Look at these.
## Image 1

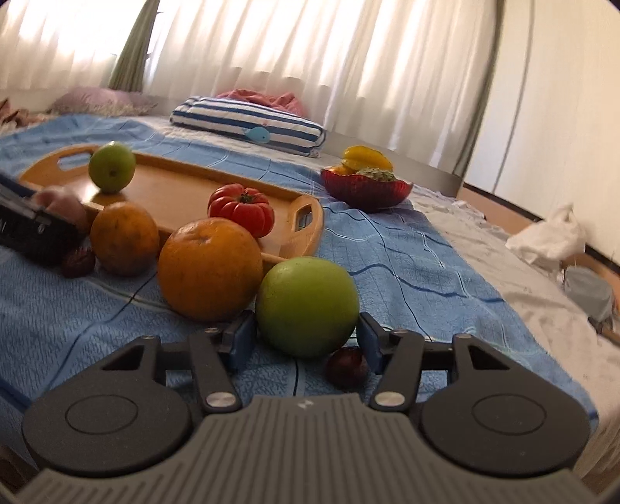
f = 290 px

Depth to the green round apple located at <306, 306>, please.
4.8 inches.

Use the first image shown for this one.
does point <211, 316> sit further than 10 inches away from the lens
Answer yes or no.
No.

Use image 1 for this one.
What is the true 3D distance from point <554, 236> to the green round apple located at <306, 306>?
35.5 inches.

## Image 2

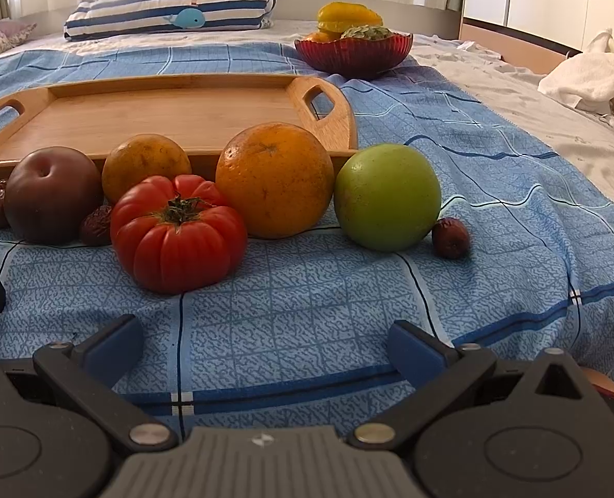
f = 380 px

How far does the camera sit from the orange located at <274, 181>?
7.4 inches.

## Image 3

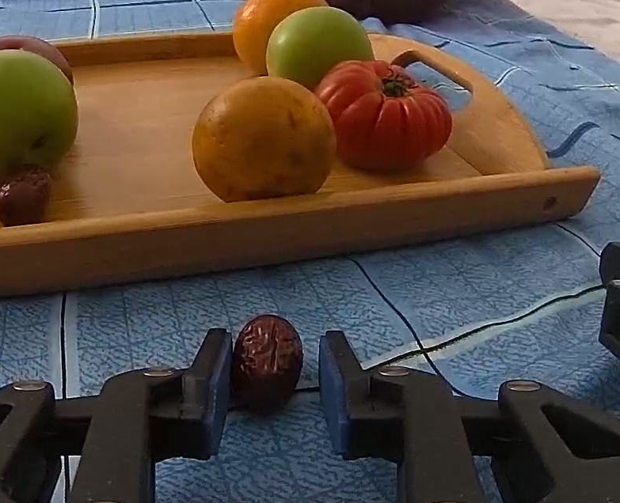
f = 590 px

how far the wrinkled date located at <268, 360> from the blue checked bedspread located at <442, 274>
3.8 inches.

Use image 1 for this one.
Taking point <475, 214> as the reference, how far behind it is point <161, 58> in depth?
10.9 inches.

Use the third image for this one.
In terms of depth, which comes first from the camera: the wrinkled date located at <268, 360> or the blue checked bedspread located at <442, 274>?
The wrinkled date.

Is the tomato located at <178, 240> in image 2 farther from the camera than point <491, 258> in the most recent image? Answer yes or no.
No.

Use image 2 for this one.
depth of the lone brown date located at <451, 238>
7.6 inches.

